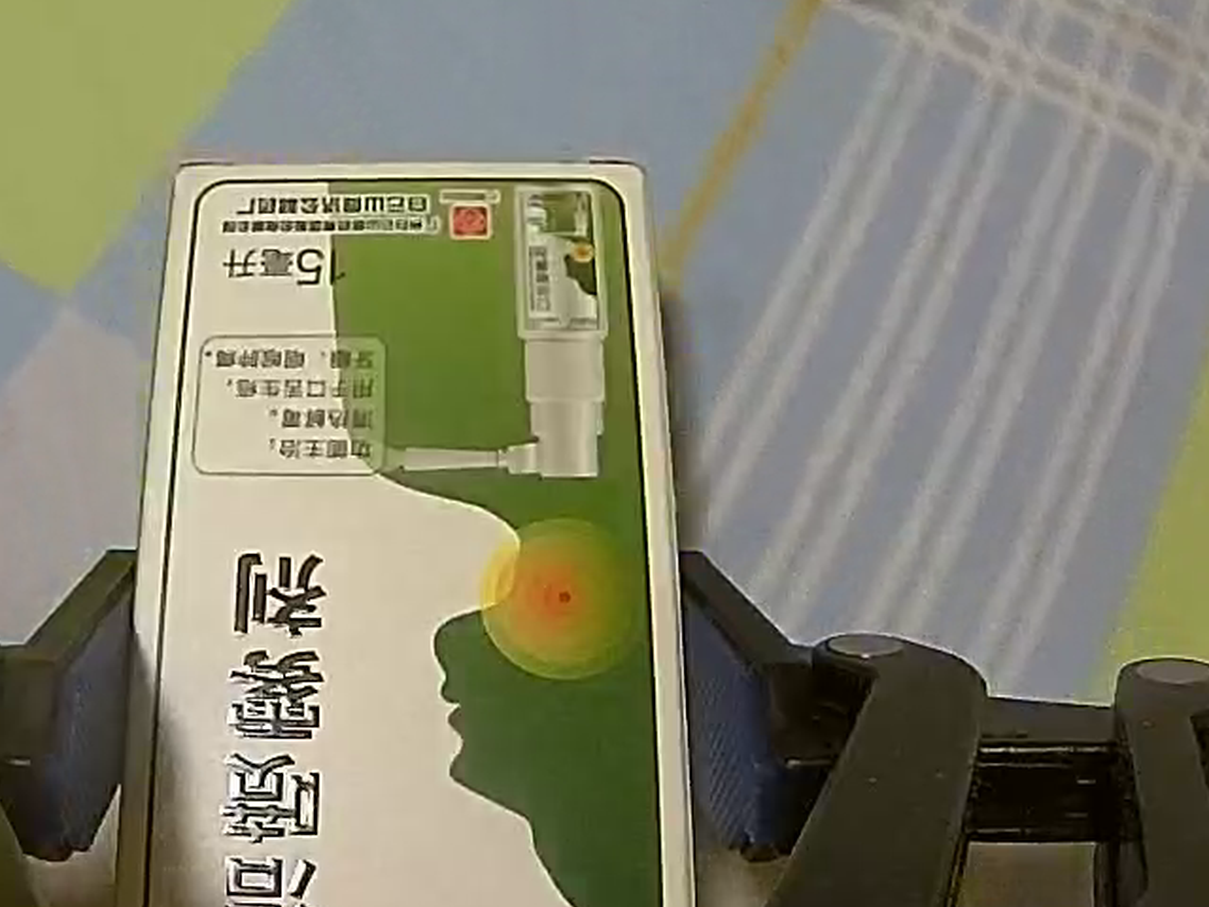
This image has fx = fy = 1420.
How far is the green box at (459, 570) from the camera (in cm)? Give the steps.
Physical size ≈ 4.9 cm
Edges: (136, 570), (679, 570)
Apparent size = 679 - 136 = 543 px
Distance from the camera = focal length · physical size / apparent size = 1420 · 4.9 / 543 = 12.8 cm
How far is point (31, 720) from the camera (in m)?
0.10
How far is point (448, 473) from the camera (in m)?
0.13
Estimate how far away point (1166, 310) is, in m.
0.18
